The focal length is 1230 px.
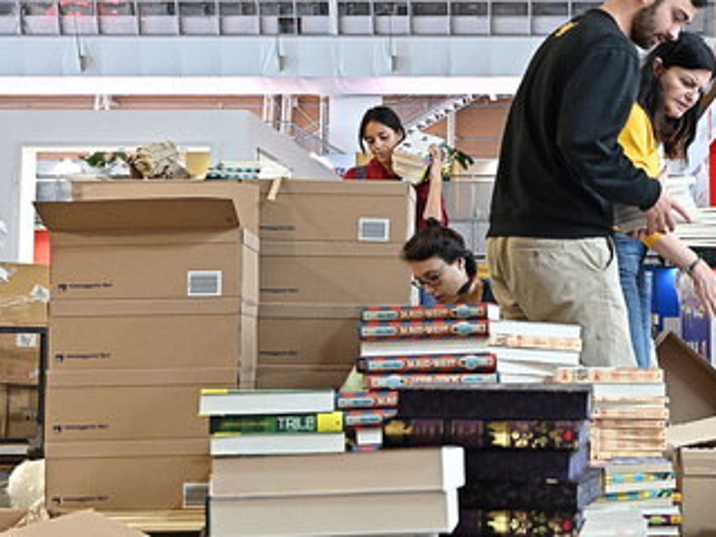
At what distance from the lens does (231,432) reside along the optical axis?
139cm

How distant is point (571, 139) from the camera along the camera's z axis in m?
2.44

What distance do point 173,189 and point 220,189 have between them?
0.13m

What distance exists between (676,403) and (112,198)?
6.00ft

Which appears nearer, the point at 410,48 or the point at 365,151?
the point at 365,151

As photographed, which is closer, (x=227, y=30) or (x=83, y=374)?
(x=83, y=374)

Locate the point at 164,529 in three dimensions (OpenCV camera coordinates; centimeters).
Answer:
(-44, 60, 292)

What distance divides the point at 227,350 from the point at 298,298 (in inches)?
16.8

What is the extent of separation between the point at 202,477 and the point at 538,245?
1182 millimetres

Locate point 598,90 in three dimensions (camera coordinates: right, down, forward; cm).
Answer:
(48, -35, 242)

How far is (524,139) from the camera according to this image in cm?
260

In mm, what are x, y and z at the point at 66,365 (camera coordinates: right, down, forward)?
(-738, 254, 3336)

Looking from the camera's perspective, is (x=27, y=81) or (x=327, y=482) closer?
(x=327, y=482)

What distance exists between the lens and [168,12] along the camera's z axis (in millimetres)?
12884

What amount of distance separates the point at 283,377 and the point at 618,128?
142 centimetres

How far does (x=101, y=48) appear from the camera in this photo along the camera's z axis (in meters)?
13.0

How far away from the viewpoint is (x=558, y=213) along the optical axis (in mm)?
2570

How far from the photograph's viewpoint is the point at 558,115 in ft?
8.28

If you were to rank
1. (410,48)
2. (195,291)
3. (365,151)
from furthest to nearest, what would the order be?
(410,48) → (365,151) → (195,291)

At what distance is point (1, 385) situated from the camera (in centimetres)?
730

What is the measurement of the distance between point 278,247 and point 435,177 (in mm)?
1319

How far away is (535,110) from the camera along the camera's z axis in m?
2.59

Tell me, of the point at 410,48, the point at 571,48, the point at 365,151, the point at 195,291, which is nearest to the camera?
the point at 571,48
